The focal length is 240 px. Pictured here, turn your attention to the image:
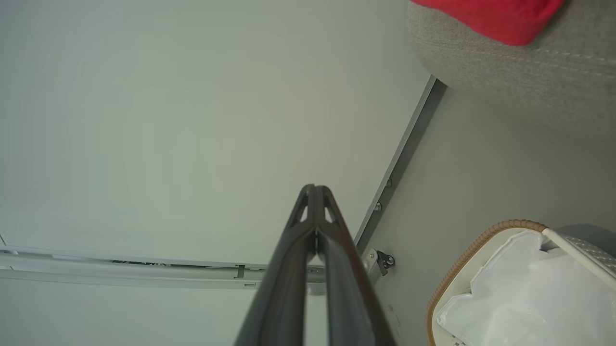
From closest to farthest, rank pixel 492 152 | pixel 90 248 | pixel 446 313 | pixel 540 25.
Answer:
pixel 540 25 < pixel 446 313 < pixel 492 152 < pixel 90 248

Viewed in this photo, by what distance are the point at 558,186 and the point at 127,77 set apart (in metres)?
0.884

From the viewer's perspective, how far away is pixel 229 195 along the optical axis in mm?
730

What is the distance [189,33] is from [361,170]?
576 mm

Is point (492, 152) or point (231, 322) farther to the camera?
point (231, 322)

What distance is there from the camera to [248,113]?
0.615 m

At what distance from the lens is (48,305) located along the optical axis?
0.570m

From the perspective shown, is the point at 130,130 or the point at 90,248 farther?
the point at 90,248

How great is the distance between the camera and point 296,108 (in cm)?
62.4

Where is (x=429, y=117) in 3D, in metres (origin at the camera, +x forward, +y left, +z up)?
(0.711, -0.369, 0.168)

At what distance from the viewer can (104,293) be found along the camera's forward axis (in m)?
0.639

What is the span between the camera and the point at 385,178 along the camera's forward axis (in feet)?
2.550

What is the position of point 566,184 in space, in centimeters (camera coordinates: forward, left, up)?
(37.1, -43.0, -2.0)

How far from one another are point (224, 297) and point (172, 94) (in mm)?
604

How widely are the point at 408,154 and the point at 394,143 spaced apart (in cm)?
10.7

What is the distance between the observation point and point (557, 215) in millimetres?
377

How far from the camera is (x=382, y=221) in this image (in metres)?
0.874

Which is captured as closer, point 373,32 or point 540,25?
point 540,25

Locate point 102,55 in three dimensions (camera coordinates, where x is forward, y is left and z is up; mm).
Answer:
(495, 449, 255)

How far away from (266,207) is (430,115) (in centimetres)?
58.5

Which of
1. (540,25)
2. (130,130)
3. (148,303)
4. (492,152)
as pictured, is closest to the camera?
(540,25)

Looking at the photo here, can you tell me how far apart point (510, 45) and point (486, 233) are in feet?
0.914

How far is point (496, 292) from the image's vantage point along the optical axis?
384mm
